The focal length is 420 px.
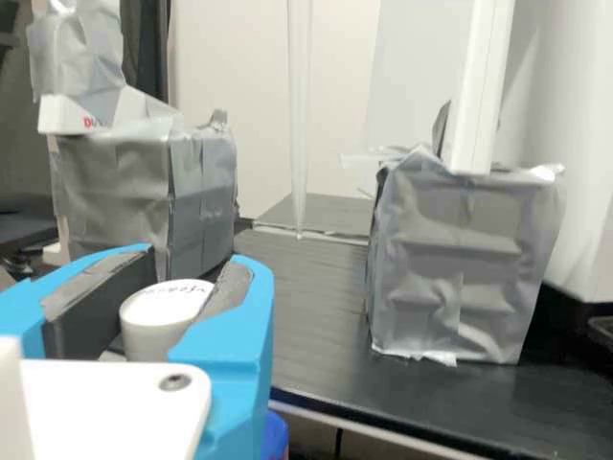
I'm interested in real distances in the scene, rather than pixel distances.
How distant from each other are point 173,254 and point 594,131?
0.892ft

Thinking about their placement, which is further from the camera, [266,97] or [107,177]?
[266,97]

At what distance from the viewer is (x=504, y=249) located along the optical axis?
0.765 feet

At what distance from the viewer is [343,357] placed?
0.805ft

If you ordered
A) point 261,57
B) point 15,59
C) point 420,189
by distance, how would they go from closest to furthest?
point 420,189
point 15,59
point 261,57

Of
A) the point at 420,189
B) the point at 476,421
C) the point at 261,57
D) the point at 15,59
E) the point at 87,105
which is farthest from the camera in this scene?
the point at 261,57

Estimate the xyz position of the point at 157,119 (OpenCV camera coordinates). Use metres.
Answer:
(-0.101, -0.073, 0.277)

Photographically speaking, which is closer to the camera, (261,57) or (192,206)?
(192,206)

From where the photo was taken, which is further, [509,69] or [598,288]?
[509,69]

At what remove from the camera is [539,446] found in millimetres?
187

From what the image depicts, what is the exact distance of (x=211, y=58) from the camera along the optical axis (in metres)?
1.140

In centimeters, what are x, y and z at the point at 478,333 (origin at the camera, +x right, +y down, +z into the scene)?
(9.9, 6.1, 24.7)

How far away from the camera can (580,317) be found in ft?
0.945

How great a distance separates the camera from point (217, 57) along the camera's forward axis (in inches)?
44.66

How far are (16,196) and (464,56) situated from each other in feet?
1.551

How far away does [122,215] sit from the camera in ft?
0.960

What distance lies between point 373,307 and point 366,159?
10.0cm

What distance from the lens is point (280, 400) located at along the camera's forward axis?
0.215 metres

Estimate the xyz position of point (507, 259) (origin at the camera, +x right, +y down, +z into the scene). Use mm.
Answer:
(110, 16, 234)

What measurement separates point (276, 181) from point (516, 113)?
913 millimetres

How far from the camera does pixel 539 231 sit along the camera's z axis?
22.8 cm

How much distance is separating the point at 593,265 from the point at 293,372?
179 millimetres

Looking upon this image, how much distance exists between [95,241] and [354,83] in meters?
0.884
